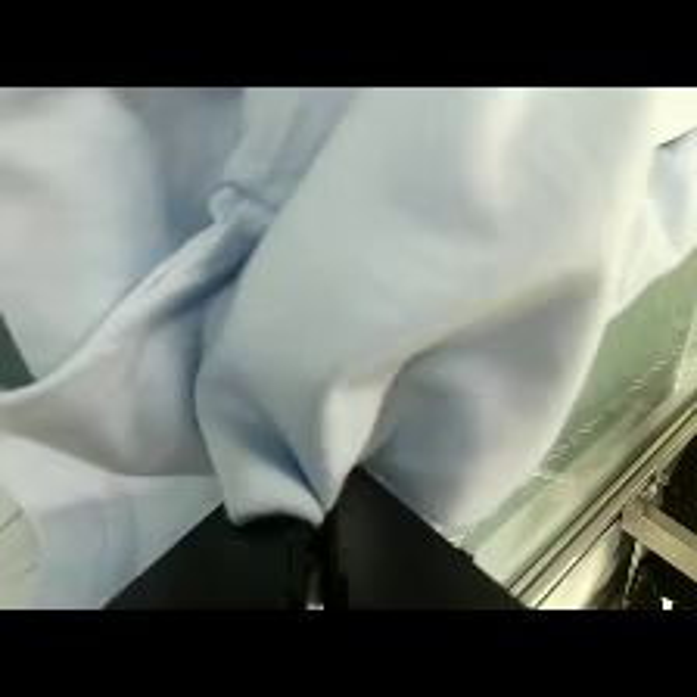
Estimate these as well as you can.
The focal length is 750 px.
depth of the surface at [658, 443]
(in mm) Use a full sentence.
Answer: Relative to the camera, the surface at [658, 443] sits at a depth of 544 mm.
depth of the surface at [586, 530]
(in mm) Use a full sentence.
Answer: Relative to the camera, the surface at [586, 530] sits at a depth of 468 mm.
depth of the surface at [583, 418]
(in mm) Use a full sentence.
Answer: Relative to the camera, the surface at [583, 418] sits at a depth of 429 mm.
